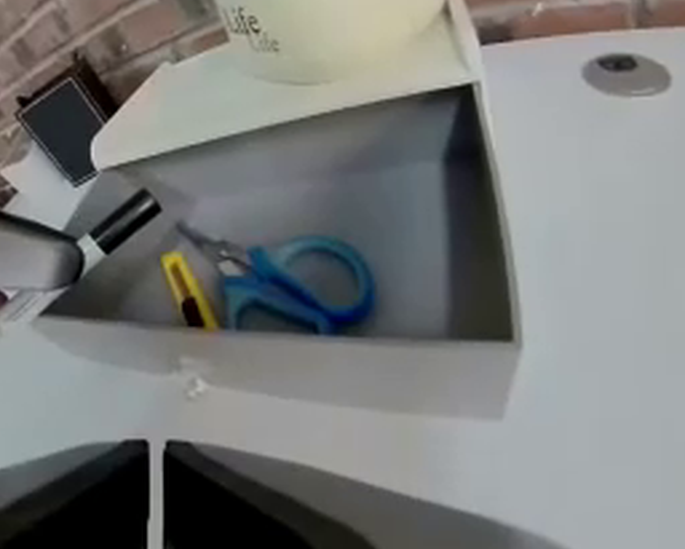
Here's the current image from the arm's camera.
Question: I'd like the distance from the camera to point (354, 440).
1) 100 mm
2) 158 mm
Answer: 2)

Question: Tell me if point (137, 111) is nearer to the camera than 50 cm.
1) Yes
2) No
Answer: 1)

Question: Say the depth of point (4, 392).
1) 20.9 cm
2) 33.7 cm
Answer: 1)

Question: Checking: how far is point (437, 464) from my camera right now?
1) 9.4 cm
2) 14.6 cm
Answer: 2)

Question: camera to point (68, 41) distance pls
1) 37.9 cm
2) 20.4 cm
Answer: 1)

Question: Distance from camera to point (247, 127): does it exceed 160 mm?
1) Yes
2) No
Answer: 1)

